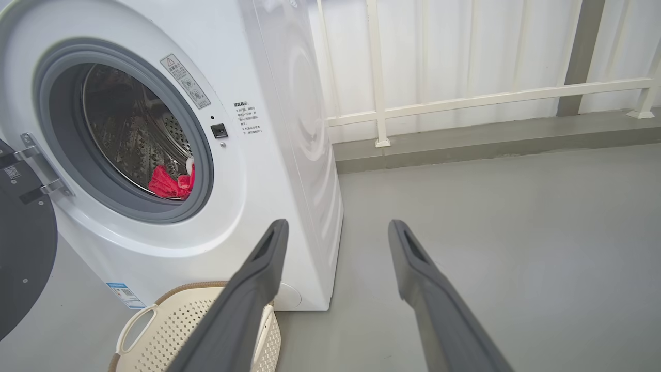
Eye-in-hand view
Question: In this picture, how far from the camera is the cream basket seen at (171,330) (centimeters)? Number only.
Answer: 54.4

Question: For this image, determine the depth of the white railing seen at (485,100). Measure in centimeters. Number only.
Answer: 106.1

Question: What's the range from the camera to the white washing machine seen at (289,128) (centimeters)? Number only.
Answer: 41.9

Question: distance the white washing machine seen at (289,128) and the white railing seen at (485,100)
Measure in centimeters. Number only.
Answer: 100.6

Question: Depth estimate for the spot at (486,132), please. Measure in centimeters. Number only.
Answer: 109.7

Question: Camera-to-spot at (504,123) range (centimeters)? Number only.
Answer: 113.0

Question: Quick one: the spot at (201,306) nearer the lens than the spot at (362,163)? Yes or no?
Answer: Yes.

Question: The spot at (538,25) and the spot at (540,254): which one is nearer to the camera?
Answer: spot at (540,254)

